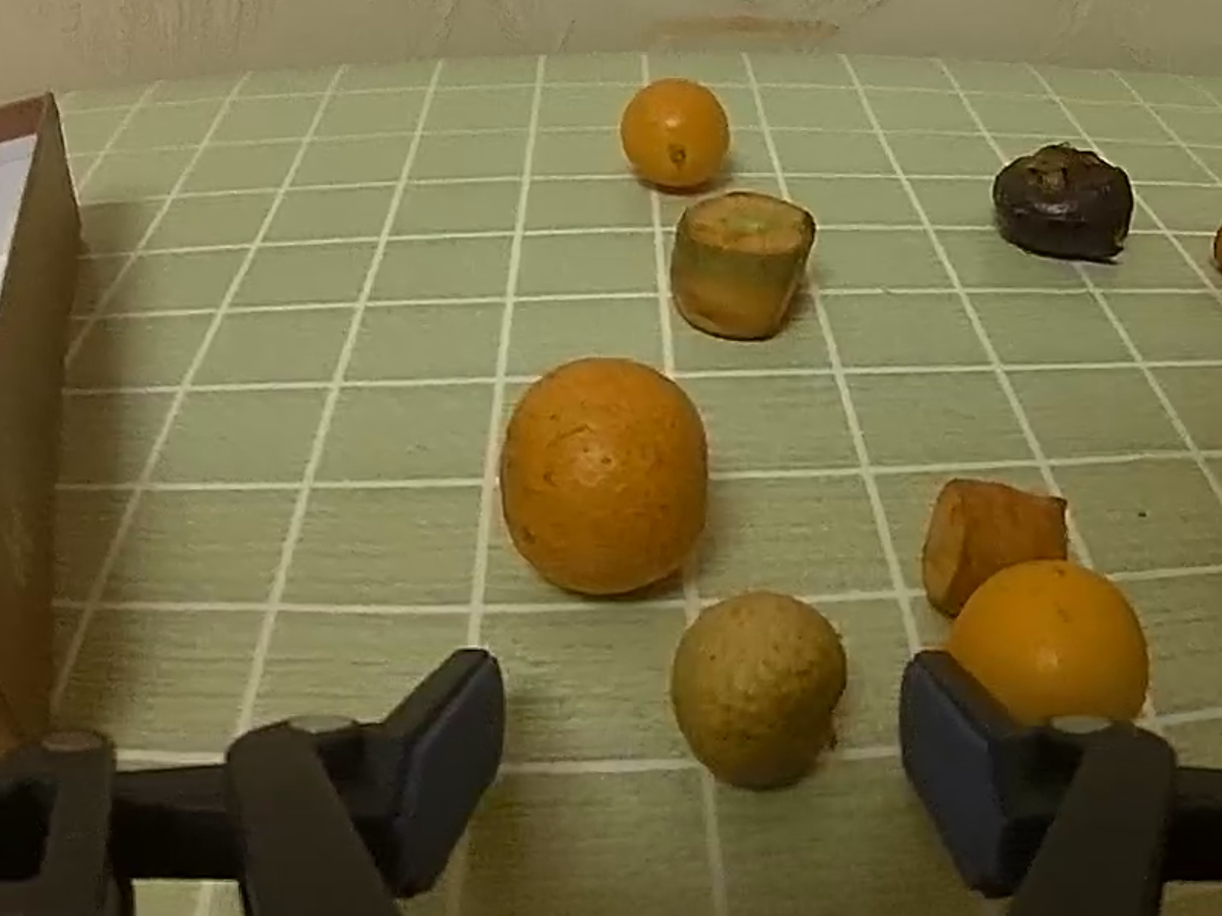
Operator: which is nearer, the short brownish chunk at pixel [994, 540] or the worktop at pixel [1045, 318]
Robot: The short brownish chunk.
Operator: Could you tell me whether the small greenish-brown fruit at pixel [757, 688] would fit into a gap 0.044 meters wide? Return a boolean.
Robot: True
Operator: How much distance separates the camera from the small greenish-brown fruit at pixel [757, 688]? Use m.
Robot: 0.154 meters.
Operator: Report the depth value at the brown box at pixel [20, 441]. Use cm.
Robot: 18.5 centimeters.
